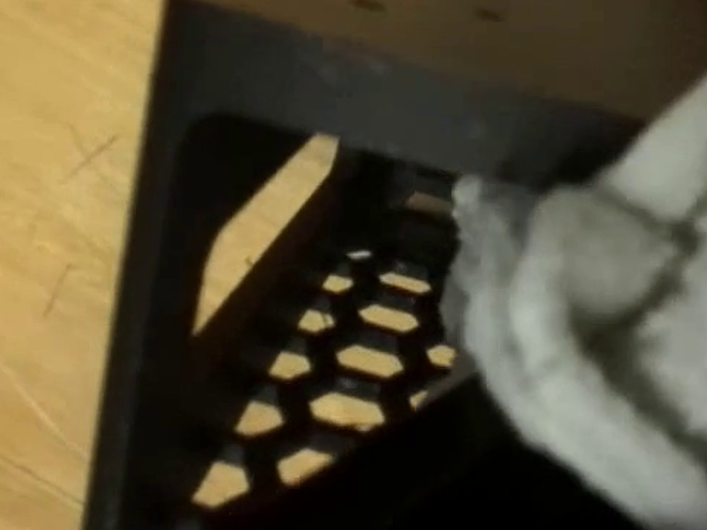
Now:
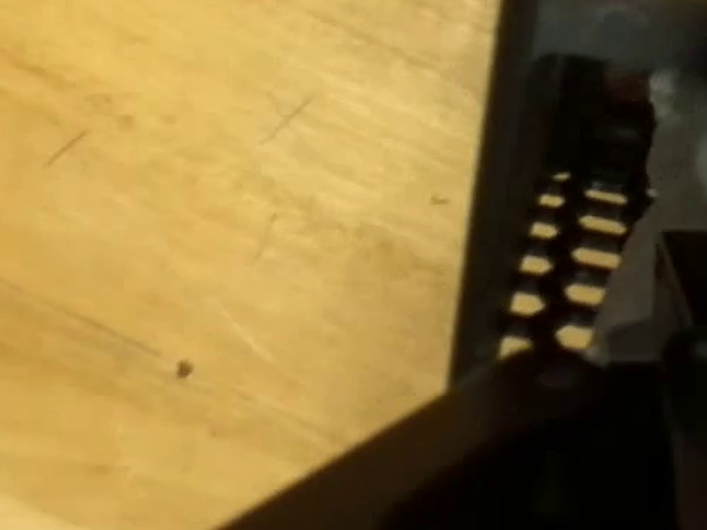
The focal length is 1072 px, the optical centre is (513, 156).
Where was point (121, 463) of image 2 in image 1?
out of view
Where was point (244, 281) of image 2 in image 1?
[34, 337]
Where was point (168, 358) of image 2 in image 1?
out of view
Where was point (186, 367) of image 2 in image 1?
out of view
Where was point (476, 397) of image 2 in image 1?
on the gripper
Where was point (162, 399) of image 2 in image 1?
out of view
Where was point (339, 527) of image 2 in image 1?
on the gripper
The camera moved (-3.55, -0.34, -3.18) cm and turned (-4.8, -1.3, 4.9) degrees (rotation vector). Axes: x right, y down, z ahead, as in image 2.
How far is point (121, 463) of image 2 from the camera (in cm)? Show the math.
Match in image 1: out of view, so can't triangulate
Depth by eye ≈ 35.0 cm
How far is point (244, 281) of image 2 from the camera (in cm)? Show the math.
Match in image 1: (34, 337)
Lens distortion: small
Corrected for the turn = (34, 337) rotated by (4.8, 1.3, -4.9) degrees = (81, 283)
Disparity in x = 81 - 244 = -163 px
Pixels from centre = 81 - 513 = -432 px
Depth = (focal length · move right - pixels from centre · move ahead) / disparity = (1072 · (-3.55) - (-432) · (-3.18)) / (-163) = (-3805.6 - 1373.76) / (-163) = -5179.36 / (-163) = 31.8 cm
